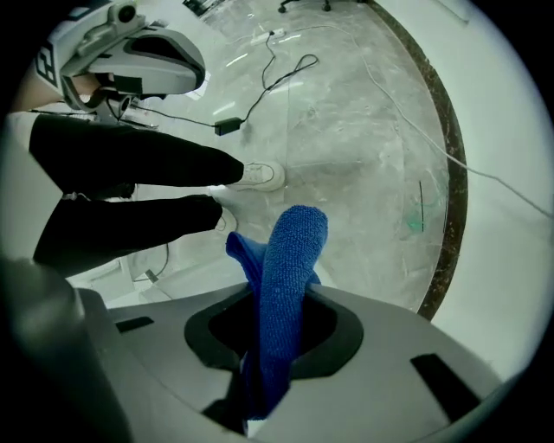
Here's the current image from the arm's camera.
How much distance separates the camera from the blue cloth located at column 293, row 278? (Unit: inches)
2.8
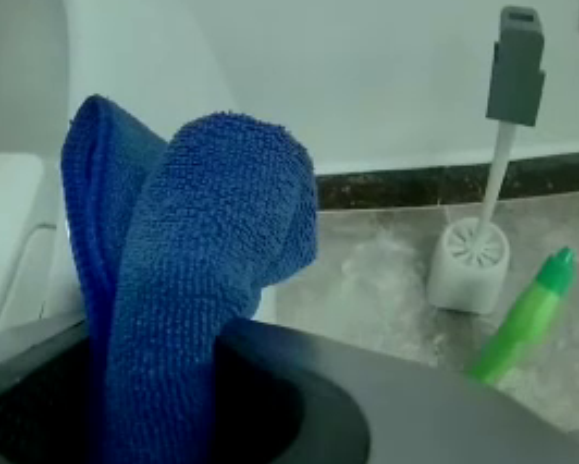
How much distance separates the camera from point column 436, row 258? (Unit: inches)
21.1
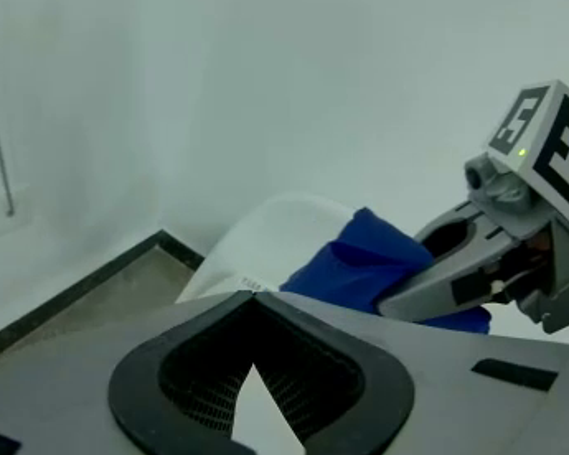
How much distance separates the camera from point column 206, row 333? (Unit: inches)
3.0
